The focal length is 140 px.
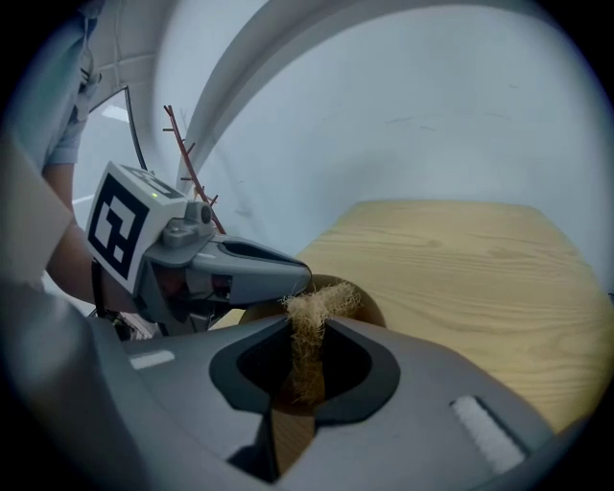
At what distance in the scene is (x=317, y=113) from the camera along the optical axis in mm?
381

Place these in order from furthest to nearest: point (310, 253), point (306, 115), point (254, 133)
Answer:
point (254, 133) → point (306, 115) → point (310, 253)

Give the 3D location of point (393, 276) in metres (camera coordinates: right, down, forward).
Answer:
(0.117, 0.046, 0.182)

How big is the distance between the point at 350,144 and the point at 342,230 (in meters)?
0.28

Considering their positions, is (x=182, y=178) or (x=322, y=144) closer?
(x=322, y=144)

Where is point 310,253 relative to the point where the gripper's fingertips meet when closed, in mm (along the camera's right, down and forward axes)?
(9, -31, 201)

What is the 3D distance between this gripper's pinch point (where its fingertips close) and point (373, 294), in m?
0.11

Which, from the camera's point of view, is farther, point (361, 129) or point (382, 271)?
point (361, 129)

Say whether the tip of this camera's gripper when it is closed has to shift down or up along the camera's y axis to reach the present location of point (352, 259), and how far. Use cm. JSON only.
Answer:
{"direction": "up", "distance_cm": 2.5}

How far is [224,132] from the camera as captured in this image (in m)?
0.67

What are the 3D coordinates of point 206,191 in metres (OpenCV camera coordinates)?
(-1.107, -0.565, 1.329)

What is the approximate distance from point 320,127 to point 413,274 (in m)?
0.50

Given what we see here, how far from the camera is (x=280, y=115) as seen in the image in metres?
0.45

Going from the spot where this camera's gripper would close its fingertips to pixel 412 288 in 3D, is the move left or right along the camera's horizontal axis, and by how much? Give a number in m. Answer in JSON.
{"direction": "right", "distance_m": 0.136}

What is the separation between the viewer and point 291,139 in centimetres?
49.0

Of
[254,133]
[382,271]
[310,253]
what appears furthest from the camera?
[254,133]

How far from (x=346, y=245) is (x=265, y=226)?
78.7 centimetres

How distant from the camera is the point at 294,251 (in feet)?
3.02

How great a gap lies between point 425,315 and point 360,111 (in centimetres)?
49.2

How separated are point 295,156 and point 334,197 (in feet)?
0.74

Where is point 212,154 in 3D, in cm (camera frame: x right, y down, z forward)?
(-72.6, -66.7, 87.1)

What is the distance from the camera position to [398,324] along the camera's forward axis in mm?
127

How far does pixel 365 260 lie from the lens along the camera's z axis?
0.23 metres

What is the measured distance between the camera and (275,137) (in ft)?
1.70

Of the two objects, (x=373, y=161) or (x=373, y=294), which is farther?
(x=373, y=161)

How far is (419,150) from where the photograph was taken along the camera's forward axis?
28.8cm

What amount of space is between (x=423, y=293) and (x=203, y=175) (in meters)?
1.70
